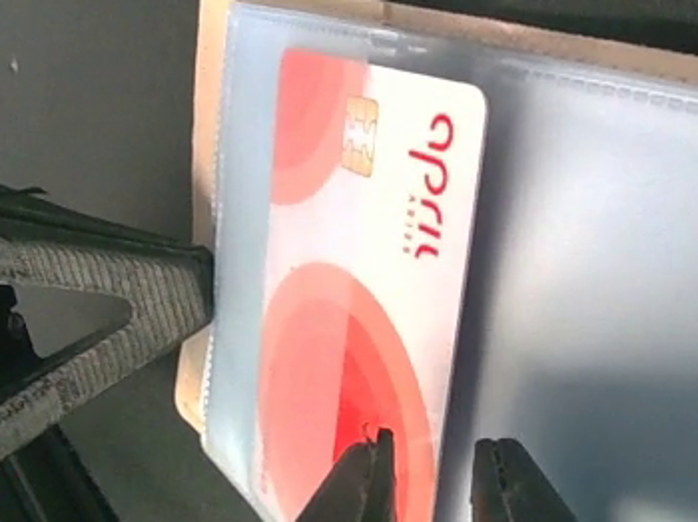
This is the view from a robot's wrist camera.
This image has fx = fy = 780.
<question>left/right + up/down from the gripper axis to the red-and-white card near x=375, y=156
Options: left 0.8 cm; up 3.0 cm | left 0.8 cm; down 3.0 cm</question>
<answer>left 0.8 cm; up 3.0 cm</answer>
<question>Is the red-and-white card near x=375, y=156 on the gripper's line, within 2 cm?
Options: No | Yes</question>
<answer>No</answer>
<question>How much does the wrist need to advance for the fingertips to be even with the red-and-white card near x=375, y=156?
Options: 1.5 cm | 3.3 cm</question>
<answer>3.3 cm</answer>
